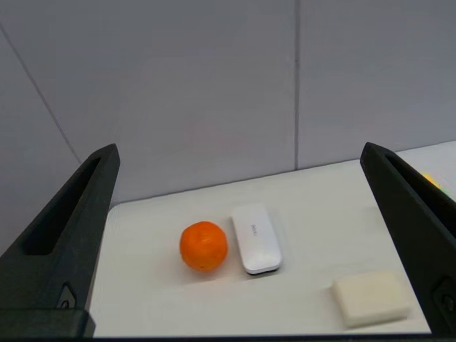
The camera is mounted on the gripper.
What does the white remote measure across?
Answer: 6.2 centimetres
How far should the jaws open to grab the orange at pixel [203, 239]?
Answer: 7.3 centimetres
